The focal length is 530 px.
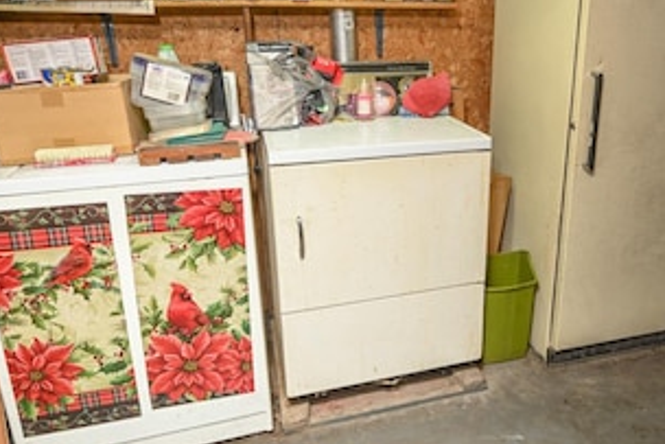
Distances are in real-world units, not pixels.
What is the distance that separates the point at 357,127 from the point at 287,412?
1075 mm

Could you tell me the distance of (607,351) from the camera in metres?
2.20

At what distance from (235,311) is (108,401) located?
46cm

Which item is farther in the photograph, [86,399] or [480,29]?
[480,29]

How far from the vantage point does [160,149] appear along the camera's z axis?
5.52 ft

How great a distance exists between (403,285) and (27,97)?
1312 mm

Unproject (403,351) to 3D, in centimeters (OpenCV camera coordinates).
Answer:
(29, 48, 204)

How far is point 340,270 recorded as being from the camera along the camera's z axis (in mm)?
1879

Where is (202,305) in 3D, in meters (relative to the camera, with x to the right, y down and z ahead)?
(-0.38, 0.25, 1.79)

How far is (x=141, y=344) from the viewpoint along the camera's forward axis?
1.79 m

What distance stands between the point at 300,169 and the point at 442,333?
0.86 meters

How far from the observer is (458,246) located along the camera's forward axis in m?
1.93

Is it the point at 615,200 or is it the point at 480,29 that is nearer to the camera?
the point at 615,200

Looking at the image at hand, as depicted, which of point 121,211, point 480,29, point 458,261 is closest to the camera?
point 121,211

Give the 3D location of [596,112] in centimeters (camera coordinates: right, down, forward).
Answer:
(95, -39, 174)

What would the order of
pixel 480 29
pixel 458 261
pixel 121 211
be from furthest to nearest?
1. pixel 480 29
2. pixel 458 261
3. pixel 121 211

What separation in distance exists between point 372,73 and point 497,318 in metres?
1.17

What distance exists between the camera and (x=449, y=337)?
206 cm

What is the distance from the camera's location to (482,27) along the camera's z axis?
2.38 m

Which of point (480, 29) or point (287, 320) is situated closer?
point (287, 320)

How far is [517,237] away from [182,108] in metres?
1.45

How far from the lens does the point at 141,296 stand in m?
1.75

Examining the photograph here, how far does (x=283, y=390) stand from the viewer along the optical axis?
2140 mm
